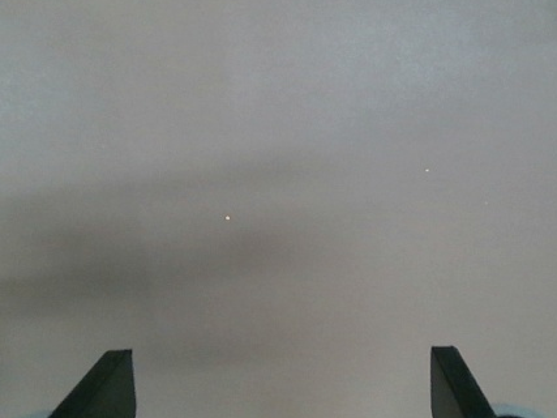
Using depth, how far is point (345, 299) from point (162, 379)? 0.261m.
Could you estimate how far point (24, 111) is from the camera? 0.619m.
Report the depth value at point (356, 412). 0.668m.
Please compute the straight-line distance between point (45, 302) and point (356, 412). 0.424m.
